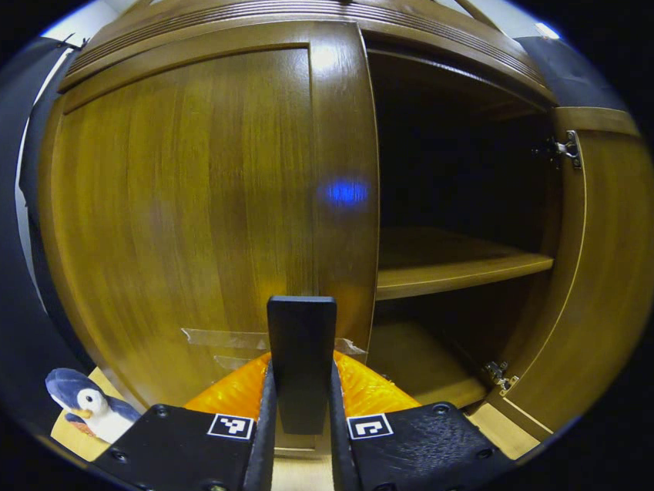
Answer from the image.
Input: Given 30 cm, is the surface at (205, 250) nearer the camera than that? Write 1 for yes and 0 for no.
Output: 1
Input: Estimate how far from the lens the surface at (312, 354) is. Answer in centimeters.
Output: 11.2 cm
Input: Depth to the surface at (124, 186), please. Answer in centimeters.
Output: 11.2 cm
Input: What depth does the camera see the surface at (474, 237) at in centimeters?
Output: 31.9 cm
